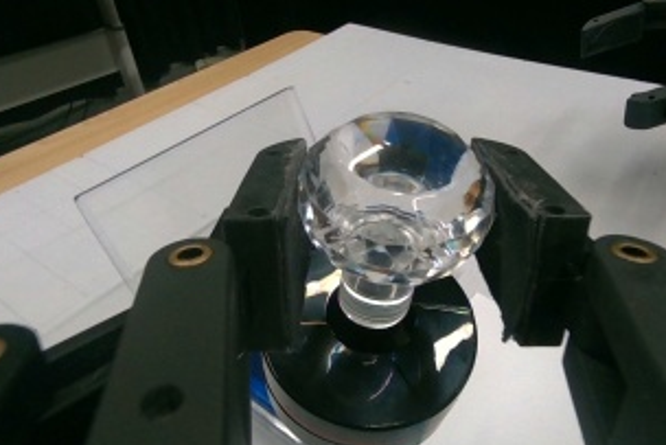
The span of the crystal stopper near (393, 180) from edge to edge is four centimetres.
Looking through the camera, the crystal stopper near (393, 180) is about nine centimetres away.
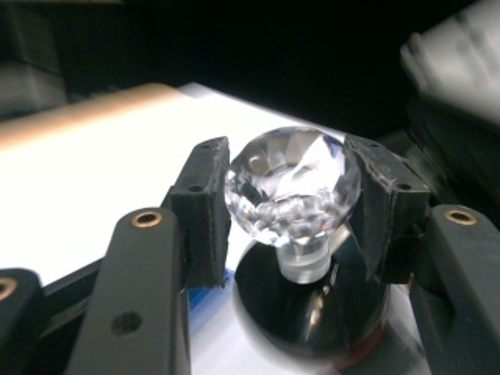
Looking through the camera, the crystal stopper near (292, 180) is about nine centimetres away.
